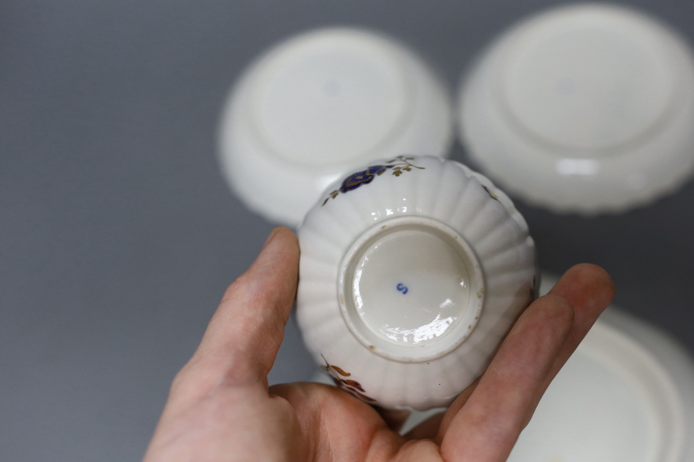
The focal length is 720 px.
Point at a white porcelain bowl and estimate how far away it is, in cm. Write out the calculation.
Pixel: (411, 278)
Opposite edges: (363, 399), (457, 162)
Apparent size = √((457 - 363)² + (399 - 162)²) = 255 px
Actual size ≈ 8.3 cm
Distance = focal length · actual size / apparent size = 720 · 8.3 / 255 = 23.4 cm
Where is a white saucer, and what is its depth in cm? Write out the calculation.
Pixel: (326, 117)
Opposite edges: (220, 160), (432, 71)
Apparent size = √((432 - 220)² + (160 - 71)²) = 230 px
Actual size ≈ 12.4 cm
Distance = focal length · actual size / apparent size = 720 · 12.4 / 230 = 38.8 cm
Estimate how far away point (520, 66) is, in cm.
38.3
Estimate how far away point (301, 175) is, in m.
0.371
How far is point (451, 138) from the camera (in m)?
0.389
